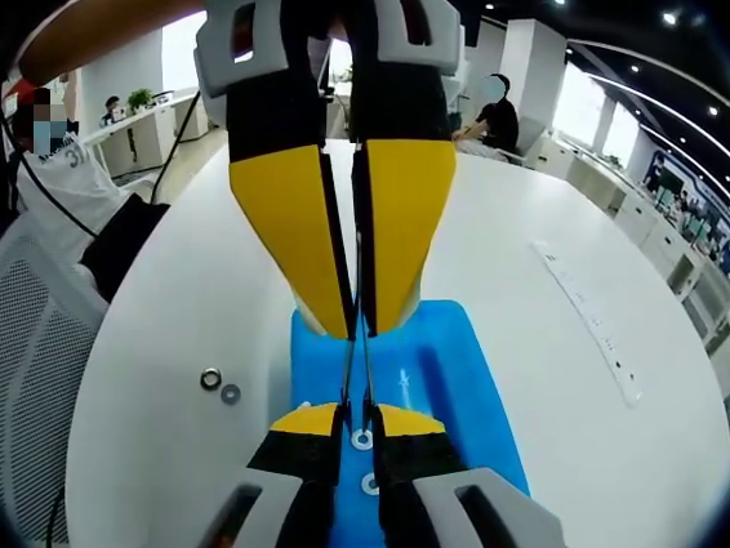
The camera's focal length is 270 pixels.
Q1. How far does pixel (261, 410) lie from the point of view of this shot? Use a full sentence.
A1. Pixel (261, 410) appears at a camera distance of 167 mm.

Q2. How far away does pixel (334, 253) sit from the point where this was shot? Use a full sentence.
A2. The z-distance from the camera to pixel (334, 253) is 60 mm.

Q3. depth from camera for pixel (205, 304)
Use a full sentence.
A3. Pixel (205, 304) lies at roughly 228 mm from the camera.

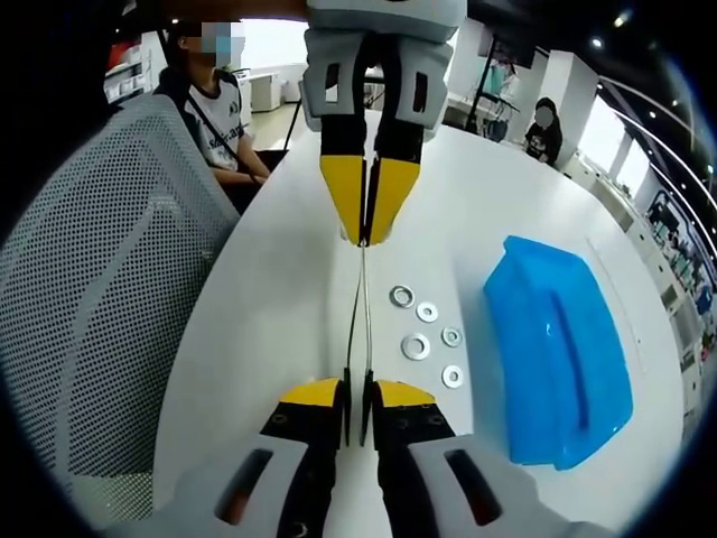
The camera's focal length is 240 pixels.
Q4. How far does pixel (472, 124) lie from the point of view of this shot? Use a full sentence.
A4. Pixel (472, 124) appears at a camera distance of 1711 mm.

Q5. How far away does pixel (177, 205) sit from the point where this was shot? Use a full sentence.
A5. The z-distance from the camera to pixel (177, 205) is 151 mm.

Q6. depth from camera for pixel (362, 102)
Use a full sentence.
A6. Pixel (362, 102) lies at roughly 96 mm from the camera.

